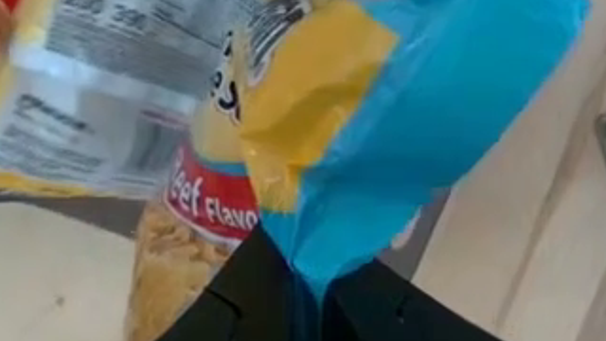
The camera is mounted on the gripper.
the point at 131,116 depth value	213 mm.
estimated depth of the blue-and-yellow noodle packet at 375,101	75 mm.
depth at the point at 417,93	73 mm.
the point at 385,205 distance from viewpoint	79 mm.
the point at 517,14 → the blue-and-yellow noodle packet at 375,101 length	18 mm.
